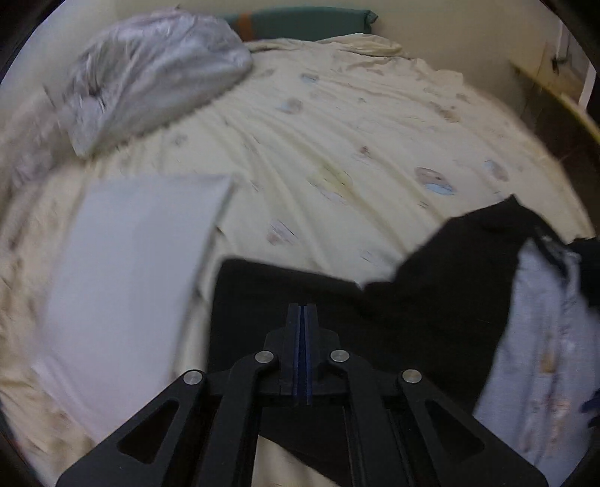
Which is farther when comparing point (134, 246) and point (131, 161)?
point (131, 161)

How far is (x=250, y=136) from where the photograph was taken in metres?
0.34

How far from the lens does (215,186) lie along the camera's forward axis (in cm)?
27.7

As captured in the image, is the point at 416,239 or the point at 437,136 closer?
the point at 416,239

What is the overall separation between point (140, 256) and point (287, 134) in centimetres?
27.4

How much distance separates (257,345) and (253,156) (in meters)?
0.25

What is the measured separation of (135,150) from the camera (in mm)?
372

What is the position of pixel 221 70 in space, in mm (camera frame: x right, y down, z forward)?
(-201, -462, 434)

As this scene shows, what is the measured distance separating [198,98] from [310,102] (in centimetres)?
26.2

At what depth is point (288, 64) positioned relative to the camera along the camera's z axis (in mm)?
537

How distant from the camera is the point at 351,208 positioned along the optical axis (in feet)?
0.83

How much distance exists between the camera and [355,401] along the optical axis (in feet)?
0.18

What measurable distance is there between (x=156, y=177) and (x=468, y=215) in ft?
1.51

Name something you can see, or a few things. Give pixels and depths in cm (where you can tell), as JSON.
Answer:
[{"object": "teal cushion", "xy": [307, 22]}, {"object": "cream bedsheet", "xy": [337, 149], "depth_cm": 30.6}, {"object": "crumpled grey-white duvet", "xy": [150, 75]}]

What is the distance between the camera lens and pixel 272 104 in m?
0.39

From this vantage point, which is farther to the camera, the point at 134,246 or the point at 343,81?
the point at 343,81

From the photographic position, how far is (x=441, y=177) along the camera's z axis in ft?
0.91

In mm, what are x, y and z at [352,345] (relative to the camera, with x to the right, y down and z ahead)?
(40, 73, 164)
